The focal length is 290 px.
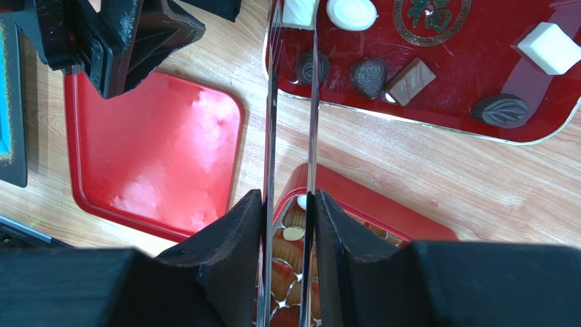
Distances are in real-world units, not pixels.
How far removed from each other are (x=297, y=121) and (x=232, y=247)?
20.9 centimetres

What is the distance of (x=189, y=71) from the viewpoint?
27.4 centimetres

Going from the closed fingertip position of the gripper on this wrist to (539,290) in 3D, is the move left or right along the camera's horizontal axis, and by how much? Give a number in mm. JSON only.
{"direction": "right", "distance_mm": 27}

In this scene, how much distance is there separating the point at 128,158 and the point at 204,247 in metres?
0.29

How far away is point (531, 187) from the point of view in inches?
10.27

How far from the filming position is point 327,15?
23.6 cm

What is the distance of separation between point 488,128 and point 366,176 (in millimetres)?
108

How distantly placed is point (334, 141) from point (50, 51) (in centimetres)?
21.2

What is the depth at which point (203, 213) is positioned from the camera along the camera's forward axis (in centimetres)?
33.2

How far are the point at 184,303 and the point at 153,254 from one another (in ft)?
1.22

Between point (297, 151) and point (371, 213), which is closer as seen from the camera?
point (371, 213)

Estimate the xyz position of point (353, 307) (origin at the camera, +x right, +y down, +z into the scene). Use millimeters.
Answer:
(13, 29, 58)

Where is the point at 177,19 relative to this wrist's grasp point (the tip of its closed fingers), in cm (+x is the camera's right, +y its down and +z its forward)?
(-6.3, -10.0, 1.9)

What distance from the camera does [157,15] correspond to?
0.15m

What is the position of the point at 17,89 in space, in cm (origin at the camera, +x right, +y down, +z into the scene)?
(-26.9, -7.3, 28.9)

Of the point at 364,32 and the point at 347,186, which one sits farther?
the point at 347,186

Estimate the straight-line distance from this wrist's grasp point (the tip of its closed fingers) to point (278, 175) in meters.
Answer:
0.15

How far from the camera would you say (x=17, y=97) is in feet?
0.96

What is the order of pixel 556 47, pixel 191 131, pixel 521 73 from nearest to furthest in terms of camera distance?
pixel 556 47 → pixel 521 73 → pixel 191 131

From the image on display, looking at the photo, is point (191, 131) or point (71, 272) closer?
point (71, 272)

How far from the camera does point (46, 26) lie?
0.13 meters

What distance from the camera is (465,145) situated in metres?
0.26

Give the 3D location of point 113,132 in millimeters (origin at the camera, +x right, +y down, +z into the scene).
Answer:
(-186, -32, 312)

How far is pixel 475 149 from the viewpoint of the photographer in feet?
0.84

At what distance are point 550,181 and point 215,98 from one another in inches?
12.27

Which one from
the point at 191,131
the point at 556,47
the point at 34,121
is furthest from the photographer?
the point at 34,121

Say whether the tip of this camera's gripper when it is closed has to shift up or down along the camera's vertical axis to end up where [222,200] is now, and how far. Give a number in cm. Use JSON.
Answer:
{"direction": "down", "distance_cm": 2.4}
